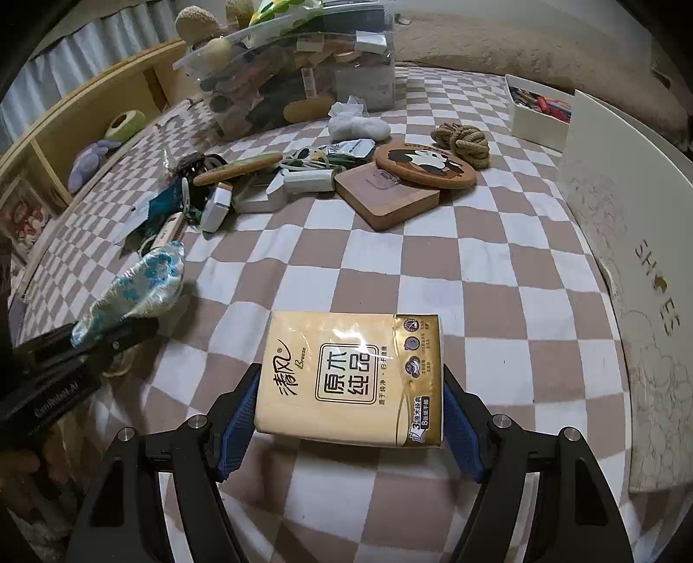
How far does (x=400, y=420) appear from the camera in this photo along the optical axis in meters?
0.085

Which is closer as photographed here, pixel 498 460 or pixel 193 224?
pixel 498 460

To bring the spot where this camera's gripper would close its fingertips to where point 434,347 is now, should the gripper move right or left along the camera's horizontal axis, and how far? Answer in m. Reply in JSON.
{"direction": "right", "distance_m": 0.031}

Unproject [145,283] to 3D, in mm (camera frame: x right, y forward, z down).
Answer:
(-135, 139, -9)

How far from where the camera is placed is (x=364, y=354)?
0.098 meters

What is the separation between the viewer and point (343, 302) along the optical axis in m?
0.161

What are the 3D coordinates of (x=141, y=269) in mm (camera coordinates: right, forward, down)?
(-137, 137, -19)

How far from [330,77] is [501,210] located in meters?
0.340

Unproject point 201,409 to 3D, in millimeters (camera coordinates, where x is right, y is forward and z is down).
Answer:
(-87, 130, 66)

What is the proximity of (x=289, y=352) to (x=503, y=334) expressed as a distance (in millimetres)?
114

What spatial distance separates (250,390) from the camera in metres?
0.093

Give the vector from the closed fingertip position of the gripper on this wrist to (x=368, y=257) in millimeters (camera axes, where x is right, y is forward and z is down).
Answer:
(12, 49, -64)

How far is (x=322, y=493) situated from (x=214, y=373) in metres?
0.093

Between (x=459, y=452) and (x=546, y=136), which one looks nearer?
(x=459, y=452)

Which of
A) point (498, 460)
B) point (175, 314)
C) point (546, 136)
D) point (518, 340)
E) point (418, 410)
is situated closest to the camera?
point (498, 460)

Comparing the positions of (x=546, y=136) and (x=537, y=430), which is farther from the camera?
(x=546, y=136)

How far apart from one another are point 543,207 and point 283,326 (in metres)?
0.237

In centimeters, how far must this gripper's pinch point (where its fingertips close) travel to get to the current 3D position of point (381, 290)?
5.5

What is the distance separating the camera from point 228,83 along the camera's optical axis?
30.0 cm

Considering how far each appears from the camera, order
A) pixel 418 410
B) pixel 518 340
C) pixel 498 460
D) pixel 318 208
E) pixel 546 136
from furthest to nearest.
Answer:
pixel 546 136 > pixel 318 208 > pixel 518 340 > pixel 418 410 > pixel 498 460

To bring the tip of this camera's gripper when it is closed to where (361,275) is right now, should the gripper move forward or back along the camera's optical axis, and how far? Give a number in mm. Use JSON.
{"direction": "forward", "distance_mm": 41}

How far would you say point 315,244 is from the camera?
19.2 centimetres

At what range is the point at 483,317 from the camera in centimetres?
14.0

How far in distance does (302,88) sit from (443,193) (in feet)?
1.046

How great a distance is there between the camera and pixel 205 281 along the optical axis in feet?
0.621

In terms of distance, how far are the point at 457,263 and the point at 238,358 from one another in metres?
0.149

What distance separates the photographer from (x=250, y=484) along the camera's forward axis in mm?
105
